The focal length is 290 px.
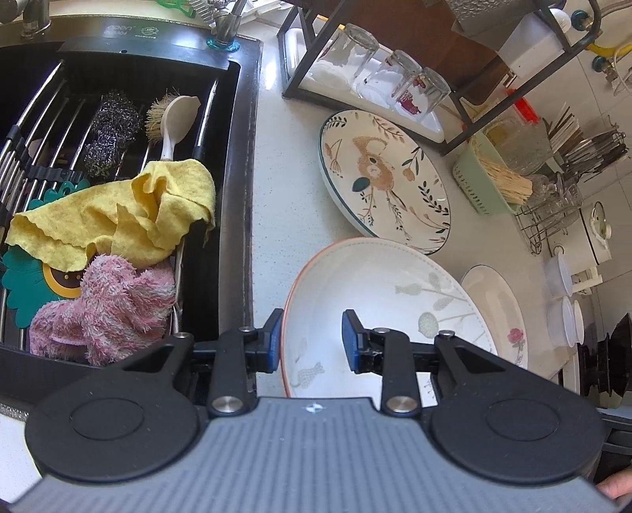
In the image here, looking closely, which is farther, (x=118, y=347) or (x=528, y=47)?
(x=528, y=47)

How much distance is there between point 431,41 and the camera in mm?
331

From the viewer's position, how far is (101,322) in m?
0.163

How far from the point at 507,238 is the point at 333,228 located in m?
0.410

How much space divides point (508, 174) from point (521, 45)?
8.70 inches

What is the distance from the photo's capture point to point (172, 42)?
267 millimetres

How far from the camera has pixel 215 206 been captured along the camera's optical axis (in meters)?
0.237

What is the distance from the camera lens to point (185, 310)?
0.716ft

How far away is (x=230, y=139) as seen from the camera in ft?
0.847

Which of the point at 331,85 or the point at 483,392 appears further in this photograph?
the point at 331,85

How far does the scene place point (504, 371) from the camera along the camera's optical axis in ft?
0.212

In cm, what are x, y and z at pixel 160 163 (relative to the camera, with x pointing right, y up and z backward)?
(-15.2, 8.3, -25.3)

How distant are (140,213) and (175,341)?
0.591 ft

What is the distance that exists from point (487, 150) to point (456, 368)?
51.8 centimetres

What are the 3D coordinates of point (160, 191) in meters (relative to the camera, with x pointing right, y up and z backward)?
(-0.129, 0.047, -0.219)

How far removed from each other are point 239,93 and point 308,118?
0.084 meters

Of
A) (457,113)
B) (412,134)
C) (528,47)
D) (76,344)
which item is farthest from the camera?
(457,113)

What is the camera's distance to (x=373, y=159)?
336 mm

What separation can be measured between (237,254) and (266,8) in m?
0.363

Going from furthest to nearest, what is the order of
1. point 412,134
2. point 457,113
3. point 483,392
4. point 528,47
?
point 457,113, point 412,134, point 528,47, point 483,392

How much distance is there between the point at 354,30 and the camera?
11.81 inches

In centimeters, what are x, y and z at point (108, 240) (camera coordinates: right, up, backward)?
(-17.8, 0.6, -20.9)

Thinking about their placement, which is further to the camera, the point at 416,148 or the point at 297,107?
the point at 416,148
